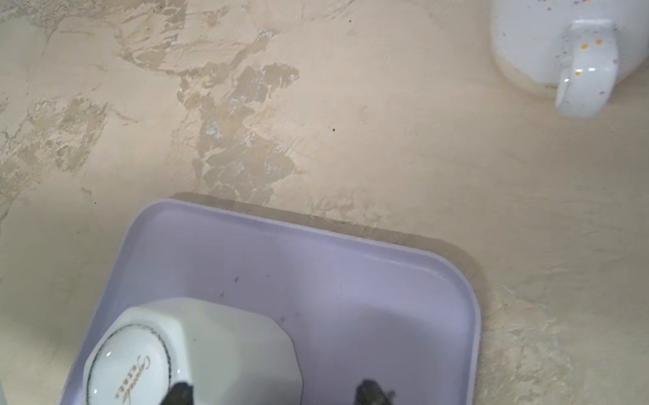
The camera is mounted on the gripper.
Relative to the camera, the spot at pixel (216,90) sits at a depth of 37.1cm.
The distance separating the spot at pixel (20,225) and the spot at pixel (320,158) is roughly 32.2cm.
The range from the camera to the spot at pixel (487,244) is 26.5cm.
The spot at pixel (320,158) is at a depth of 31.7cm.
